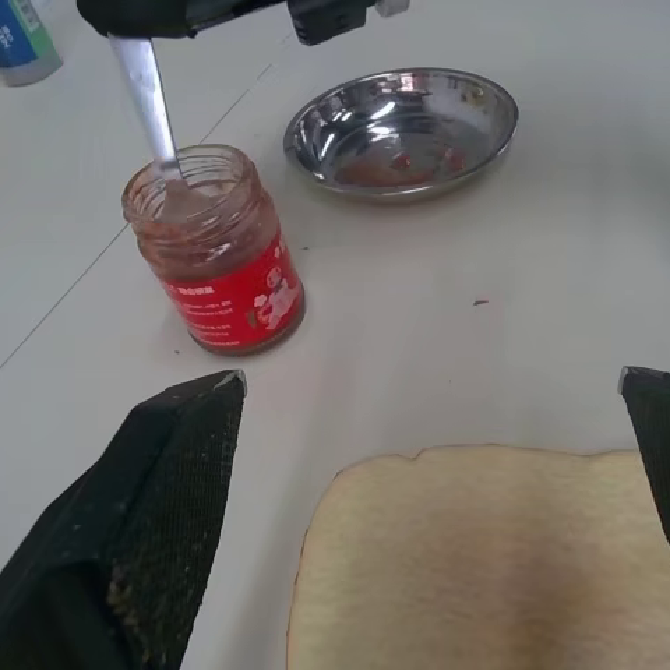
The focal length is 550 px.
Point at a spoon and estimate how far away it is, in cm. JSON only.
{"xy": [151, 105], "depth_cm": 20.0}
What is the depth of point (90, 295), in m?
0.302
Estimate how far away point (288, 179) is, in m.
0.349
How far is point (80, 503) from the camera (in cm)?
6.1
